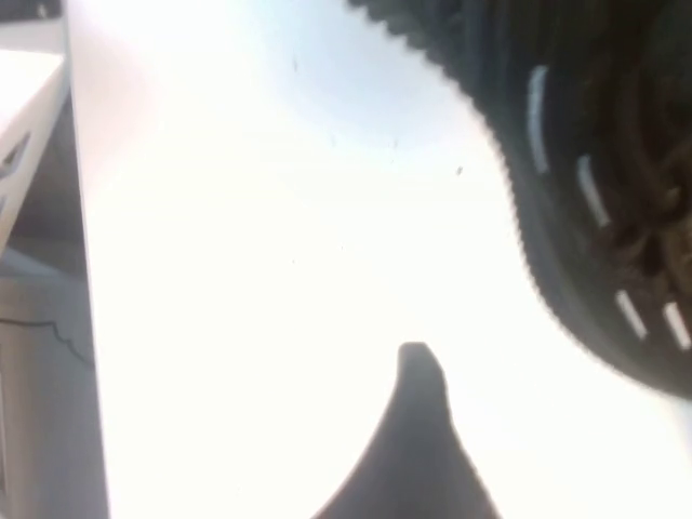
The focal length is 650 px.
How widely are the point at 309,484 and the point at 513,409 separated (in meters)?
0.133

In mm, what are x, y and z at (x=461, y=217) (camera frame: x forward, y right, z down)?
(431, 82, -33)

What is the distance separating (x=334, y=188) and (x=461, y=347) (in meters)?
0.132

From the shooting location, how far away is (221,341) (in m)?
0.404

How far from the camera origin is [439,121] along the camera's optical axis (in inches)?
17.54

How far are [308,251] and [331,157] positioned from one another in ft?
0.219

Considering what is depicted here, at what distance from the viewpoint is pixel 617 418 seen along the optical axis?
1.340 ft

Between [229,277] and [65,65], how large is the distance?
0.590 feet

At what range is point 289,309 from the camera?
411mm

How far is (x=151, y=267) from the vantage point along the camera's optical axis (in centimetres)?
41.2

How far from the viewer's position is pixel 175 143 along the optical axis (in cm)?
43.1

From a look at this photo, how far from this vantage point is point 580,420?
0.407 meters

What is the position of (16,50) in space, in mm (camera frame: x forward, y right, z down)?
(428, -209, -141)

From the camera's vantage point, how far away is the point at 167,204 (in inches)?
16.59

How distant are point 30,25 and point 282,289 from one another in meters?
0.242

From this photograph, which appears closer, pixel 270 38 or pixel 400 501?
pixel 400 501

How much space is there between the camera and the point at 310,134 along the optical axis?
0.438m

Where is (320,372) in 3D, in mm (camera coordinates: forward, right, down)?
(403, -10, 66)

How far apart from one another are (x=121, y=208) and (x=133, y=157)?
3.5 centimetres

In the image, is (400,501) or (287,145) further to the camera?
(287,145)

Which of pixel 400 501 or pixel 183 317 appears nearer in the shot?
pixel 400 501
